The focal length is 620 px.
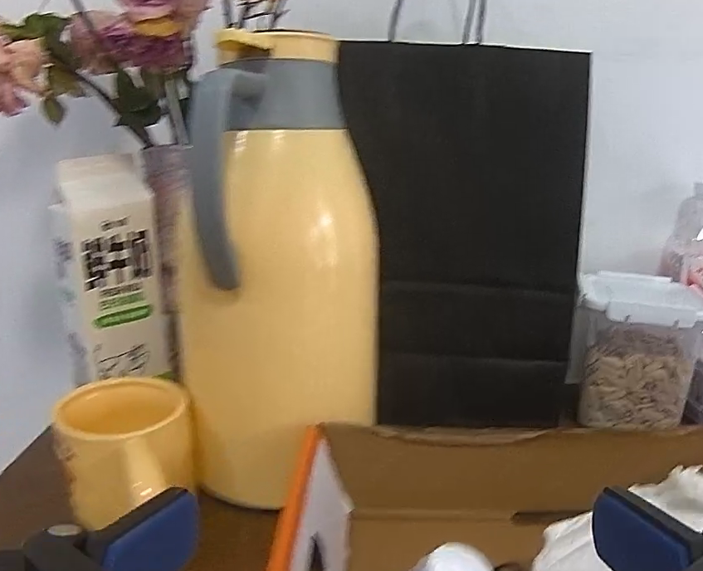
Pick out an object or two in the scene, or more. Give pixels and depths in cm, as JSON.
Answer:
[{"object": "black paper bag", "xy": [476, 234], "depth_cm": 49.9}, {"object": "tall yellow thermos jug", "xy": [277, 317], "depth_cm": 37.5}, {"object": "yellow mug", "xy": [124, 450], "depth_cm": 34.4}, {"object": "milk carton", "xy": [111, 284], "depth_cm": 46.6}]

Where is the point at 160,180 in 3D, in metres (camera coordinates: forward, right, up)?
(0.488, -0.157, 0.087)

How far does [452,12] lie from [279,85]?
11.03 inches

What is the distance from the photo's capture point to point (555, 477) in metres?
0.377

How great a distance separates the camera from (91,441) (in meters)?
0.344

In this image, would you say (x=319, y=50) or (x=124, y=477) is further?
(x=319, y=50)

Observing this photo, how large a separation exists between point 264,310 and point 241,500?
0.136 m

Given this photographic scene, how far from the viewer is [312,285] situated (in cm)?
37.8

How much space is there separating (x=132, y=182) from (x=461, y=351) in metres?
0.310

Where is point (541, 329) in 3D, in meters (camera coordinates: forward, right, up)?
(0.506, 0.160, -0.036)

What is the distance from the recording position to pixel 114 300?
47.0cm

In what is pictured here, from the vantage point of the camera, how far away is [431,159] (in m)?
0.495

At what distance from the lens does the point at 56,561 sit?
8.1 cm

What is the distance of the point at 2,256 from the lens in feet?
2.166

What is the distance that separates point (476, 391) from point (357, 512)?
18.0cm

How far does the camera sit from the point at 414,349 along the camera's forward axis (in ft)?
1.727

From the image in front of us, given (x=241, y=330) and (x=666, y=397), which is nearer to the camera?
(x=241, y=330)

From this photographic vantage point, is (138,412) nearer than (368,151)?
Yes
